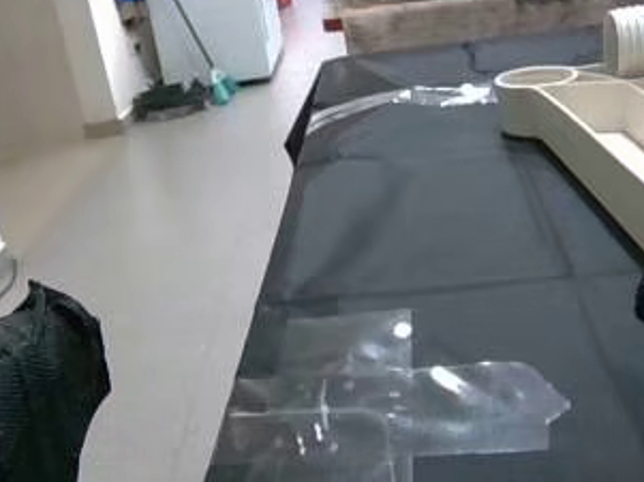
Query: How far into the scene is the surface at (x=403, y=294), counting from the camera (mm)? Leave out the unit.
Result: 384
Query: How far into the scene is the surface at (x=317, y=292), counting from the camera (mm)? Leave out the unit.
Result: 398
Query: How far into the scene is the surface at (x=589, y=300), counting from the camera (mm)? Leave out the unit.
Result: 353
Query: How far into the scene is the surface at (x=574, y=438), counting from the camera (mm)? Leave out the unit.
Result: 276
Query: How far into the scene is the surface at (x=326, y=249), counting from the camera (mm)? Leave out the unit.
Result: 440
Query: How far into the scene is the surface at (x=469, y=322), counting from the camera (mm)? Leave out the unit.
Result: 352
